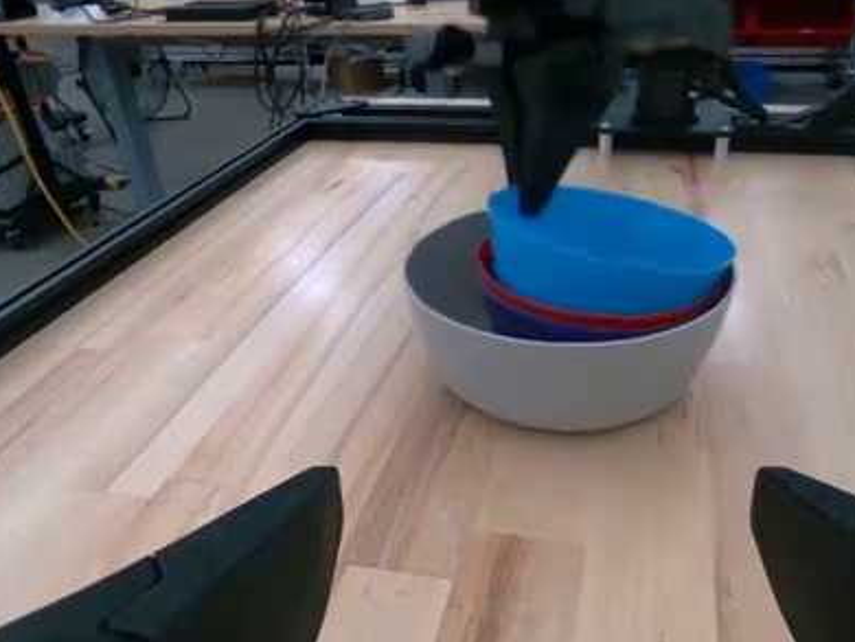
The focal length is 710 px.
Is the horizontal gap from the red bowl at (597, 321) to the right edge bigger than half the image width?
No.
Starting from the centre of the picture, which direction leads away from the red bowl at (597, 321), right or left?
Left.
